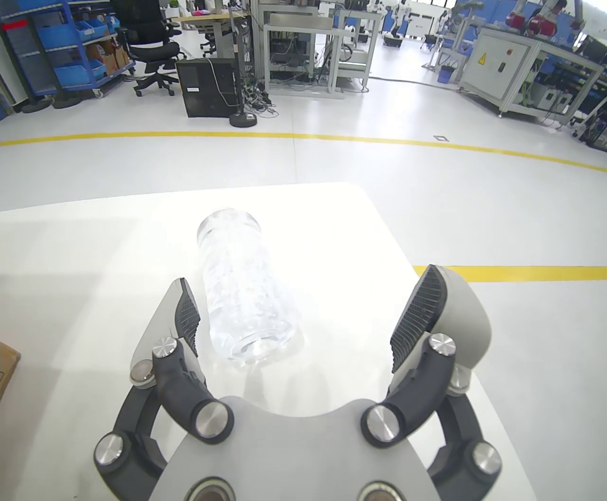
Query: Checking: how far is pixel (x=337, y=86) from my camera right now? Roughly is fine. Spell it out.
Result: Two hundred ninety-seven centimetres.
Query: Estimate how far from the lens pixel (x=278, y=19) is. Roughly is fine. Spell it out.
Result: Two hundred twenty-four centimetres.
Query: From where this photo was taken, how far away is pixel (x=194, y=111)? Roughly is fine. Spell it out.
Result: Two hundred eleven centimetres.
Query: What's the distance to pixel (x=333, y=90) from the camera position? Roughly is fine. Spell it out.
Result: Two hundred seventy-four centimetres.
